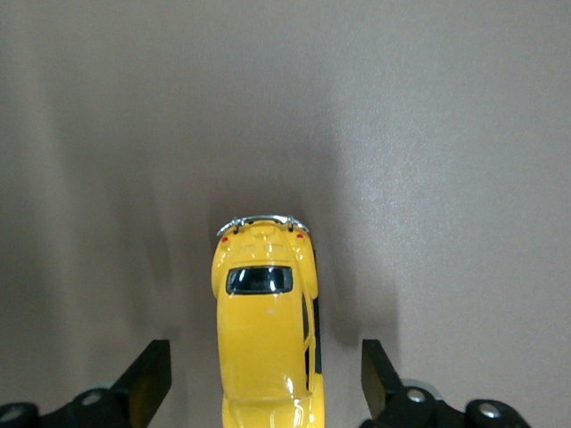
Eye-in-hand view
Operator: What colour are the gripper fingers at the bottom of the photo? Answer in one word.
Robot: Black
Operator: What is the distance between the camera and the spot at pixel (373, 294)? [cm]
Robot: 16.1cm
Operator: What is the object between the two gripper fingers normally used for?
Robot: It is a toy that is normally used for play or display.
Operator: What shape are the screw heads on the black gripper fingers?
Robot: The screw heads are round.
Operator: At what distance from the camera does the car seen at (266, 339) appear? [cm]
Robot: 12.9cm
